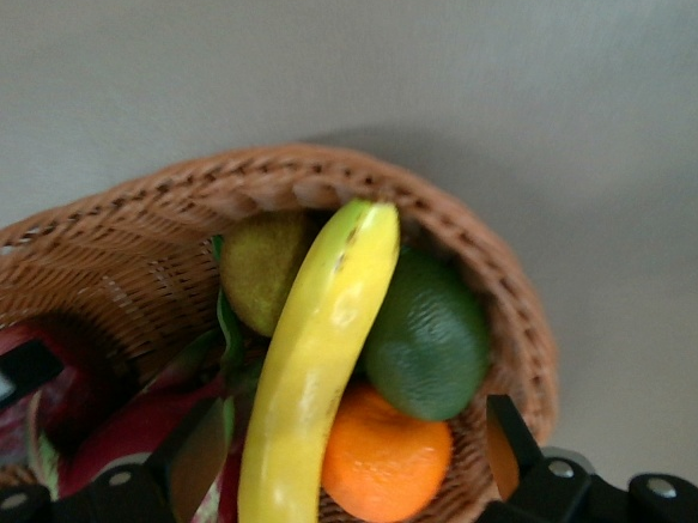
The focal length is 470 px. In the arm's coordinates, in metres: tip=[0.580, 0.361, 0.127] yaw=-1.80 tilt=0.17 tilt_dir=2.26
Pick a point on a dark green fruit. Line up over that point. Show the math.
Dark green fruit: at (425, 332)
Spot straight below the gripper: (372, 340)
Error right in the image ≈ 0.024 m
Error up in the image ≈ 0.007 m
Image right, in the arm's axes = (cos(yaw), sin(yaw)) = (cos(-1.80), sin(-1.80)) = (-0.227, -0.974)
Image up, in the arm's axes = (-sin(yaw), cos(yaw)) = (0.974, -0.227)
Move = error right * image right + error up * image up = 0.024 * (-0.227, -0.974) + 0.007 * (0.974, -0.227) = (0.001, -0.025) m
New position = tip + move = (0.580, 0.361) + (0.001, -0.025) = (0.581, 0.336) m
Length of the move = sqrt(0.001^2 + (-0.025)^2) = 0.025 m
Already lined up (within 0.02 m)? 0.025 >= 0.02, so no
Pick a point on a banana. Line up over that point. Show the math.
Banana: at (319, 357)
Spot straight below the gripper: (372, 340)
Error right in the image ≈ -0.021 m
Error up in the image ≈ 0.001 m
Image right, in the arm's axes = (cos(yaw), sin(yaw)) = (cos(-1.80), sin(-1.80)) = (-0.227, -0.974)
Image up, in the arm's axes = (-sin(yaw), cos(yaw)) = (0.974, -0.227)
Move = error right * image right + error up * image up = -0.021 * (-0.227, -0.974) + 0.001 * (0.974, -0.227) = (0.006, 0.020) m
New position = tip + move = (0.580, 0.361) + (0.006, 0.020) = (0.586, 0.381) m
Length of the move = sqrt(0.006^2 + 0.020^2) = 0.021 m
Already lined up (within 0.02 m)? 0.021 >= 0.02, so no
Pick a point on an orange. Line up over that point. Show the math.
Orange: at (389, 464)
Spot straight below the gripper: (372, 340)
Error right in the image ≈ 0.008 m
Error up in the image ≈ -0.068 m
Image right, in the arm's axes = (cos(yaw), sin(yaw)) = (cos(-1.80), sin(-1.80)) = (-0.227, -0.974)
Image up, in the arm's axes = (-sin(yaw), cos(yaw)) = (0.974, -0.227)
Move = error right * image right + error up * image up = 0.008 * (-0.227, -0.974) + (-0.068) * (0.974, -0.227) = (-0.068, 0.008) m
New position = tip + move = (0.580, 0.361) + (-0.068, 0.008) = (0.512, 0.369) m
Length of the move = sqrt((-0.068)^2 + 0.008^2) = 0.068 m
Already lined up (within 0.02 m)? 0.068 >= 0.02, so no
